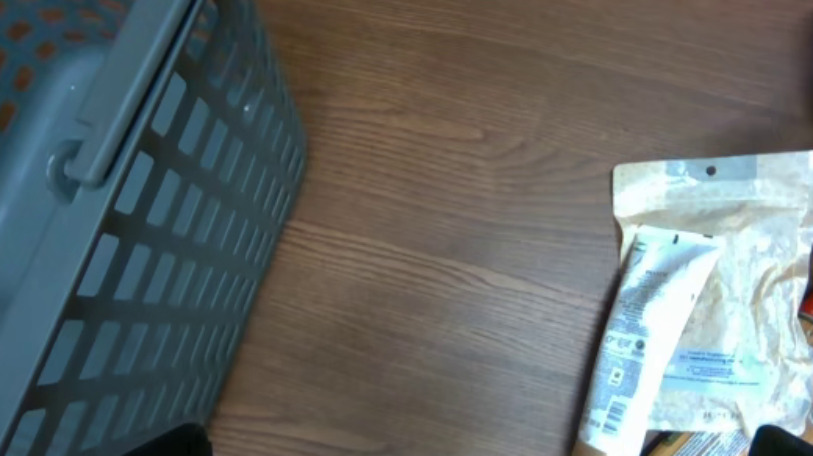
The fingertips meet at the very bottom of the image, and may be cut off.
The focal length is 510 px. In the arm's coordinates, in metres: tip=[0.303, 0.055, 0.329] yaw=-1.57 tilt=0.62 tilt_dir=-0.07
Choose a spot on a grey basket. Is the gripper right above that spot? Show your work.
Grey basket: pixel (138, 131)
Where the gripper would land: (453, 378)
Gap right in the picture: about -0.120 m
Gap up in the picture: about 0.099 m
Picture right, in the arm's axes = (cos(yaw), sin(yaw)) = (cos(-1.57), sin(-1.57)) = (0.001, -1.000)
Picture up, in the arm's axes = (-sin(yaw), cos(yaw)) = (1.000, 0.001)
Move = gap right * picture right + gap up * picture up = -0.120 * (0.001, -1.000) + 0.099 * (1.000, 0.001) = (0.099, 0.120) m
Target = tip + move = (0.303, 0.055) + (0.099, 0.120) = (0.402, 0.175) m
Distance to move = sqrt(0.099^2 + 0.120^2) = 0.156 m
Lined up (within 0.02 m)? 0.156 >= 0.02, so no
